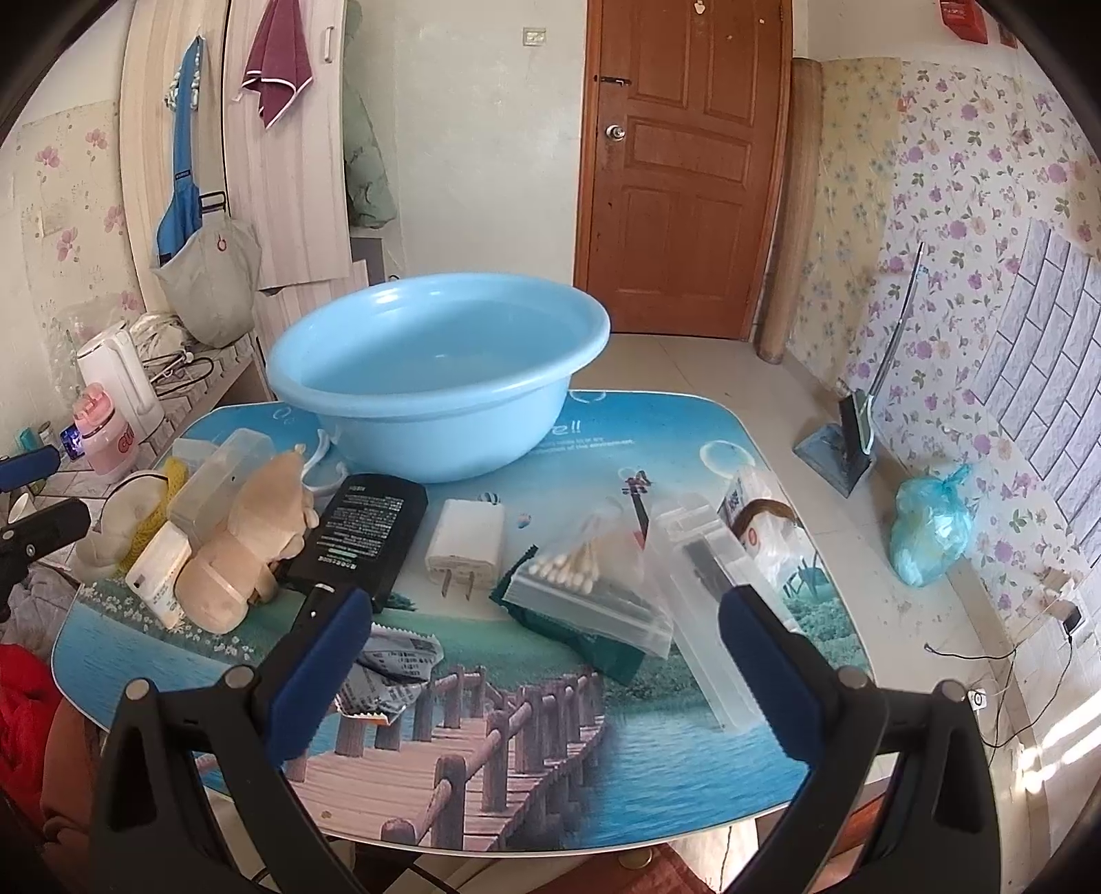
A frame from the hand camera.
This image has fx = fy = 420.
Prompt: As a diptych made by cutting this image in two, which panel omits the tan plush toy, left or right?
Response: Right

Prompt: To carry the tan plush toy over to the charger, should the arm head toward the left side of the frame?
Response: No

